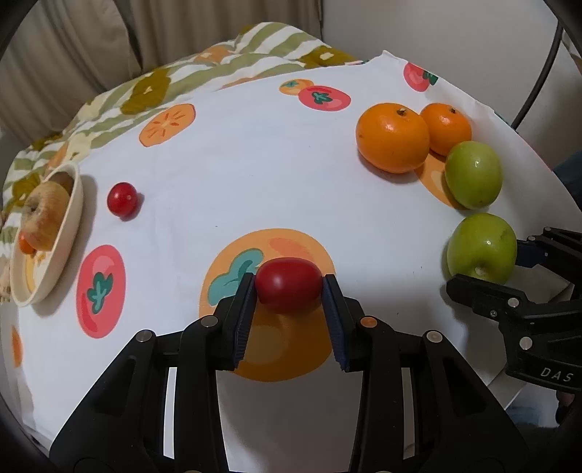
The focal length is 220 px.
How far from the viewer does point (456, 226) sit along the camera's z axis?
0.143m

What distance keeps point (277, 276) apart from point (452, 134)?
0.188 metres

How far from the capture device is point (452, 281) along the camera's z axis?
104 millimetres

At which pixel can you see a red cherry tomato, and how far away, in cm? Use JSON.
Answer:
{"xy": [288, 285], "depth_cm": 10.4}

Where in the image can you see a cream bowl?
(69,222)

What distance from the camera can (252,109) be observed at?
22.6 centimetres

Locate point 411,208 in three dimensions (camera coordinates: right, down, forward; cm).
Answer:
(9.4, -1.1, 15.4)

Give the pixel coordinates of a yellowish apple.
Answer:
[46,215]

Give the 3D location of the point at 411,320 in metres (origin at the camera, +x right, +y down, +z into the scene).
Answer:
(0.076, 0.061, 0.115)

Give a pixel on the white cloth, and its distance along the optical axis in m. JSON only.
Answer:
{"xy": [255, 175], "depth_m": 0.177}

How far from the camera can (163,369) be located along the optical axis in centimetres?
6.1

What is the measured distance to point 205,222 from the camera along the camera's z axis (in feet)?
0.520

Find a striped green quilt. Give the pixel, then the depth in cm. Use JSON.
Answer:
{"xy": [236, 51], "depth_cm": 80.2}

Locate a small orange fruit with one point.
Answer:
[26, 246]

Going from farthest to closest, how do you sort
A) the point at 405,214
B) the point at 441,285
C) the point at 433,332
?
the point at 405,214 > the point at 441,285 > the point at 433,332

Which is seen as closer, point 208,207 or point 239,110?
point 208,207

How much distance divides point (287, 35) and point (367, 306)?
1.023 metres

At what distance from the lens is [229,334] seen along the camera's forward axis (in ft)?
0.239

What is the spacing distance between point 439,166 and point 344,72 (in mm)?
202

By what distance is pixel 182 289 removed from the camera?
135 millimetres

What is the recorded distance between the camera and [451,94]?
0.178 meters

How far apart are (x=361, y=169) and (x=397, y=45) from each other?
0.875 m
